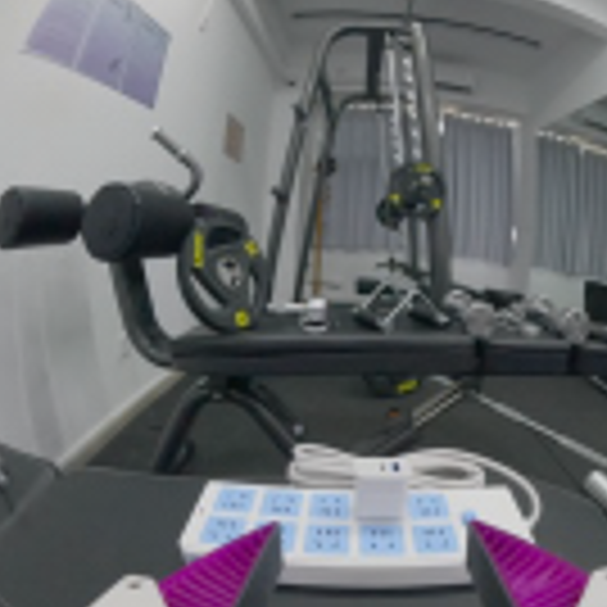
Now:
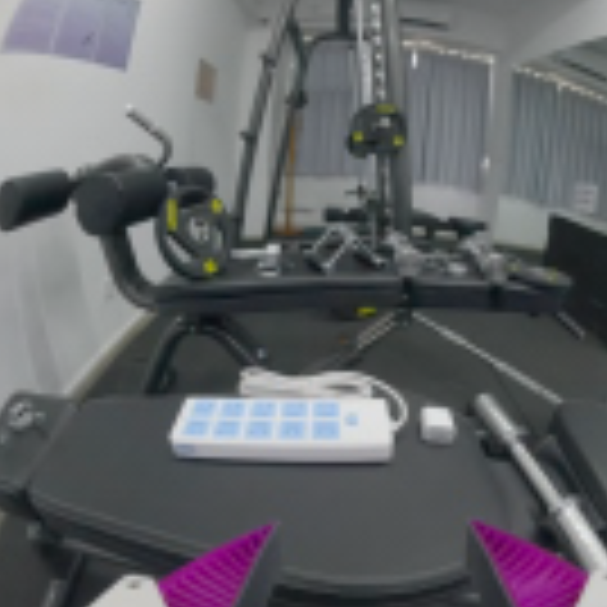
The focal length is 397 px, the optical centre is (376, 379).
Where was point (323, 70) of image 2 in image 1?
[351, 136]
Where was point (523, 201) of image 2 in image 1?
[551, 273]
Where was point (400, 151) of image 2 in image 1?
[438, 215]
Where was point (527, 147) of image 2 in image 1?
[554, 215]
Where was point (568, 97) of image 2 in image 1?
[590, 160]
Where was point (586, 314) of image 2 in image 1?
out of view
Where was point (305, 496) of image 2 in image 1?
out of view
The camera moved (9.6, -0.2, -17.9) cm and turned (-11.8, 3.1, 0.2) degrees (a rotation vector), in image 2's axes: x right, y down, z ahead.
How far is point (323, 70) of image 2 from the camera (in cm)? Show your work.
In image 1: (351, 136)
Lens distortion: too large to triangulate
Depth by eye ~ 341.3 cm
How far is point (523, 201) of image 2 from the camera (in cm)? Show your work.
In image 1: (551, 273)
Lens distortion: too large to triangulate
Depth by eye ~ 446.9 cm
